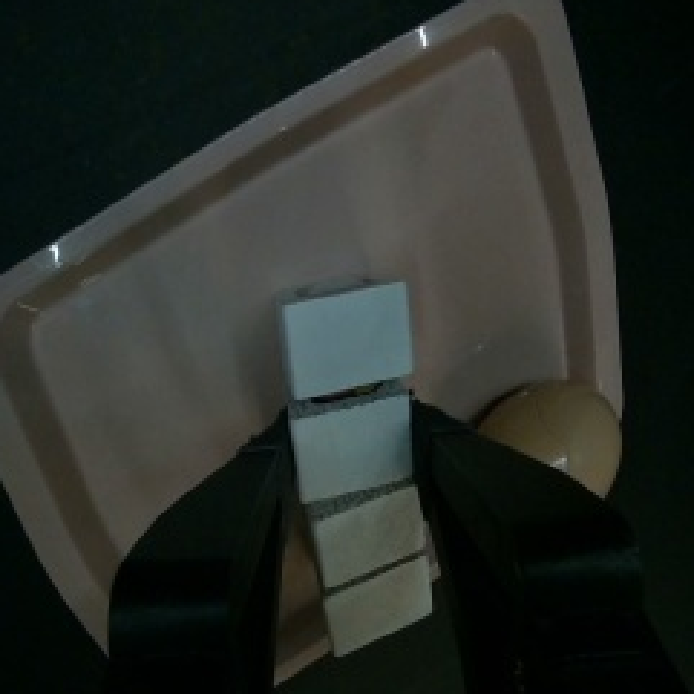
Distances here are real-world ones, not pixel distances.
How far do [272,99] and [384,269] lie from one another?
0.185 feet

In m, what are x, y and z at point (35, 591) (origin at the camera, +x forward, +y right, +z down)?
(0.162, -0.114, 0.068)

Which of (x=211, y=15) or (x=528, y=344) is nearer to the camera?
(x=211, y=15)

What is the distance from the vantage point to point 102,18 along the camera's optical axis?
0.431ft

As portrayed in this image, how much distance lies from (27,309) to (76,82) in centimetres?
5.5

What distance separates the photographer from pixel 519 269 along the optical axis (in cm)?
17.2

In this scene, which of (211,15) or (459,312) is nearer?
(211,15)

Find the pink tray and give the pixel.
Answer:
(177, 289)

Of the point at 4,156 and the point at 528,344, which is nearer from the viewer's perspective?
the point at 4,156

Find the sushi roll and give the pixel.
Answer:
(355, 462)

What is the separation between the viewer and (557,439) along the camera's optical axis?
0.160m

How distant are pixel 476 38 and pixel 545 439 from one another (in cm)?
10.6

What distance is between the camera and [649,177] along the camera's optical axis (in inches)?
6.86

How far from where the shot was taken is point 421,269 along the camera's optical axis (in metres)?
0.165

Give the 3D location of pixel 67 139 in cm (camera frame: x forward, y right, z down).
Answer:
(13.6, -8.5, -4.7)

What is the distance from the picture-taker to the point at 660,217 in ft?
0.586

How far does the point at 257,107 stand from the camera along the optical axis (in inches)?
5.66

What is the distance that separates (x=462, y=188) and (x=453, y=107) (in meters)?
0.021

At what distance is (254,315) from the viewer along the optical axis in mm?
156
